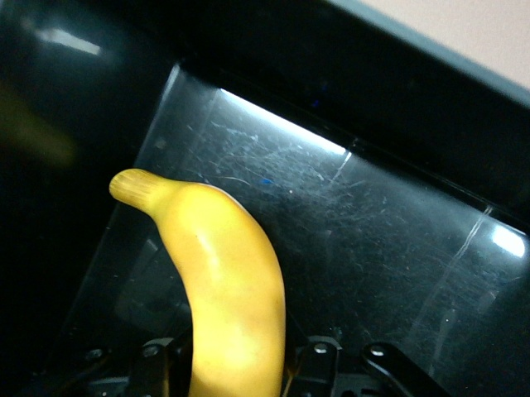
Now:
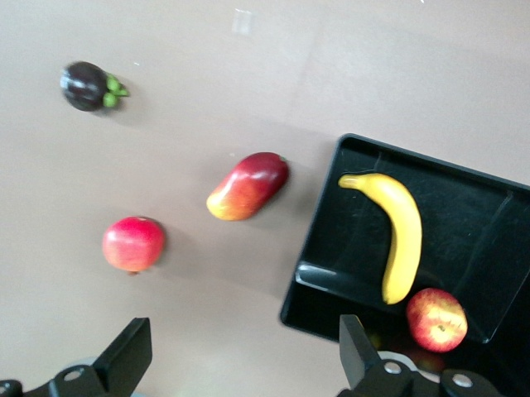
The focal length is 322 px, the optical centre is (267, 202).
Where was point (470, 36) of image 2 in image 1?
out of view
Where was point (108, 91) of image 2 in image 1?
out of view
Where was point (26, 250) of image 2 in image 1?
out of view
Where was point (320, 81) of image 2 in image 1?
out of view
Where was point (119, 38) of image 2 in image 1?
out of view
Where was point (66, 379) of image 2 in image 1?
on the gripper
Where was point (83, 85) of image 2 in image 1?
out of view
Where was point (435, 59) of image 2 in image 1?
out of view
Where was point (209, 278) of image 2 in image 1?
out of view
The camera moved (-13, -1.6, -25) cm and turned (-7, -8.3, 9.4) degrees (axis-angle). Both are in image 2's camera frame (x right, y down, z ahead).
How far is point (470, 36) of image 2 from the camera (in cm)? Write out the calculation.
Match in image 1: out of view, so can't triangulate
Depth by eye ≈ 37.4 cm
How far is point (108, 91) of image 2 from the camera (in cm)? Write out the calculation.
Match in image 1: out of view, so can't triangulate
Depth by eye ≈ 42.1 cm
